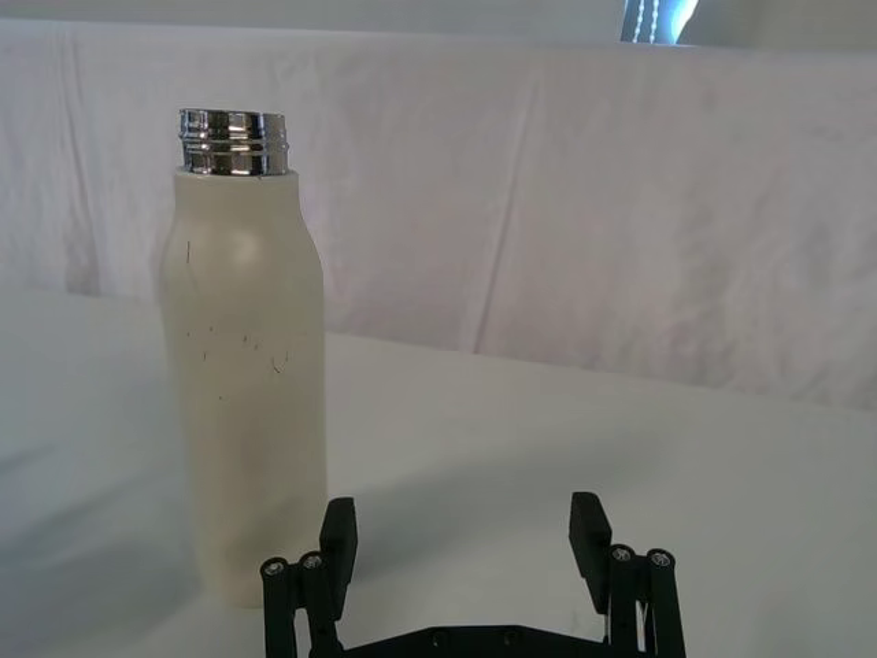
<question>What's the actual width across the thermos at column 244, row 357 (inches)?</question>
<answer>2.4</answer>
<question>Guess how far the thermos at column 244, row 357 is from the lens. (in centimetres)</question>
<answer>21.3</answer>
